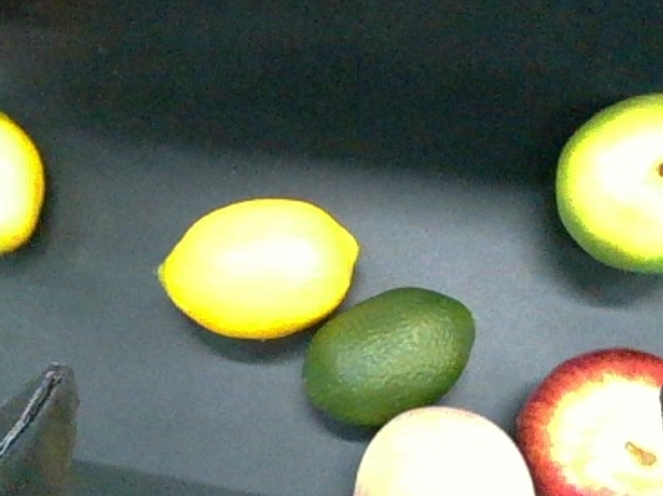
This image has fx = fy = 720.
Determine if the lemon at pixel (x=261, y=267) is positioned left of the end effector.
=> Yes.
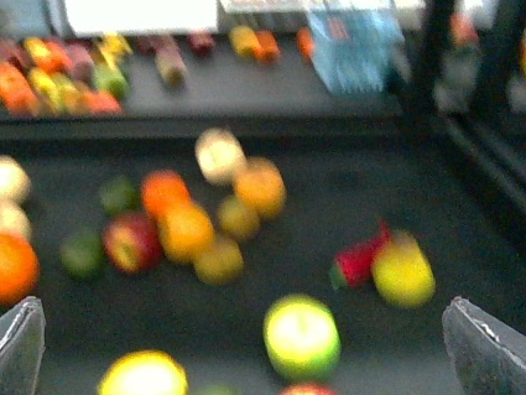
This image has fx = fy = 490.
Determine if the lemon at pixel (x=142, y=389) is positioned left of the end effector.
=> Yes.
